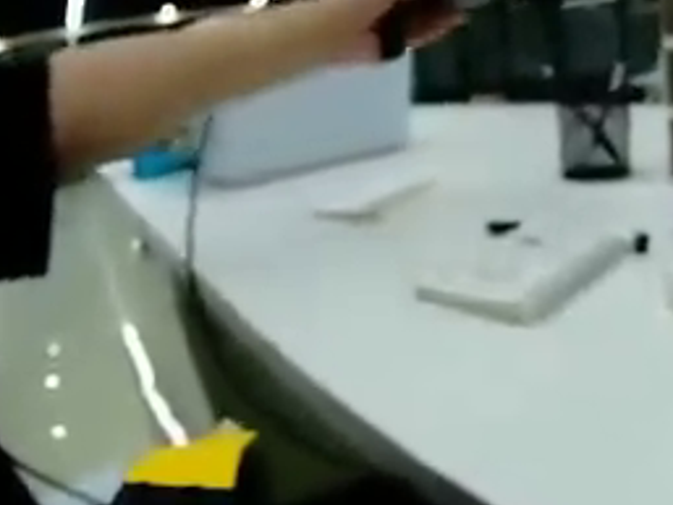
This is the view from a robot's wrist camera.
Does the surface at (658, 417) appear deeper in the image than the surface at (462, 53)? True or false?
=> False
The surface at (635, 210) is how far from the camera? Round it.
=> 40 centimeters from the camera.
Checking: how far is the surface at (297, 296) from my camera right now? Round it.
=> I'd estimate 36 centimeters.
Is the surface at (116, 399) less than 100 centimeters away from where the picture was taken? True or false?
=> False
Is the surface at (213, 257) more distant from the camera than 70 centimeters? True or false?
=> False
From where this photo was taken, how far away is the surface at (305, 121)? Round it.
=> Somewhere near 84 centimeters.
How far is the surface at (305, 121) to the surface at (635, 210)? Round it.
=> It's about 55 centimeters.
